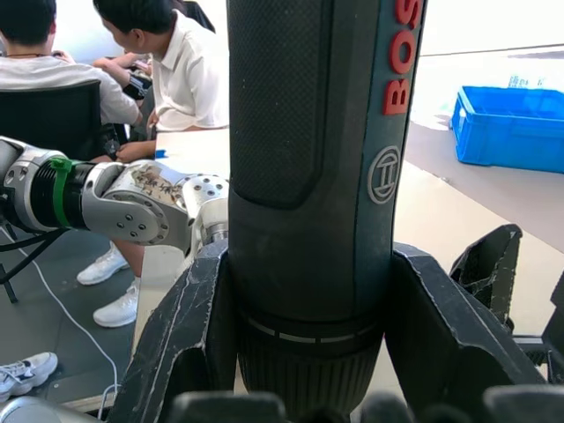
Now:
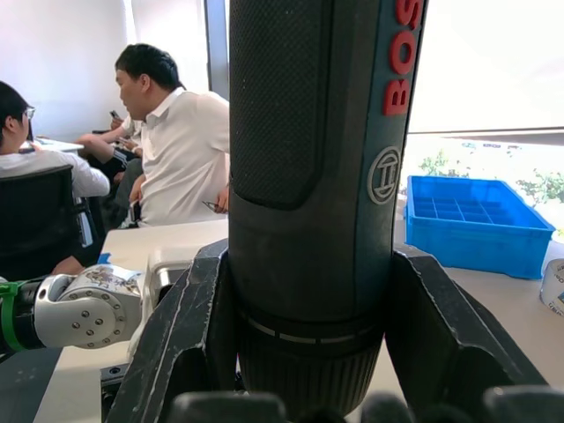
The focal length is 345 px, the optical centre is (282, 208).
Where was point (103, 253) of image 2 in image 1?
[158, 149]
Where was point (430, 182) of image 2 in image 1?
[481, 93]
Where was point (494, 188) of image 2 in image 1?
[549, 98]
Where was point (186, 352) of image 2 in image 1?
on the gripper
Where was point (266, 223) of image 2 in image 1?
on the gripper
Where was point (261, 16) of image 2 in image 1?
on the gripper
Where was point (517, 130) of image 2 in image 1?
out of view
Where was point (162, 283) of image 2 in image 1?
hidden
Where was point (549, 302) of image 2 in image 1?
out of view
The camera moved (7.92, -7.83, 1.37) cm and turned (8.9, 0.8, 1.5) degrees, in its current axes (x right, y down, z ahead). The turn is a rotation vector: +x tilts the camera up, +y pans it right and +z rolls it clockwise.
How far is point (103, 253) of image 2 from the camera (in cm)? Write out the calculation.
In image 1: (158, 149)
Lens distortion: small
Corrected for the turn = (158, 149) rotated by (-8.9, -0.8, -1.5) degrees = (153, 206)
Shift in x = 153 - 103 = 50 px
Pixels from centre = 153 - 282 = -129 px
Depth = (focal length × move right - pixels from centre × move ahead) / shift = (345 × 7.92 - (-129) × 1.37) / 50 = (2732.4 - (-176.73)) / 50 = 2909.13 / 50 = 58.2 cm
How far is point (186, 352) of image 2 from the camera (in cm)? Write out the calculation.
In image 1: it moves with the camera, so can't triangulate
Depth ≈ 5.7 cm
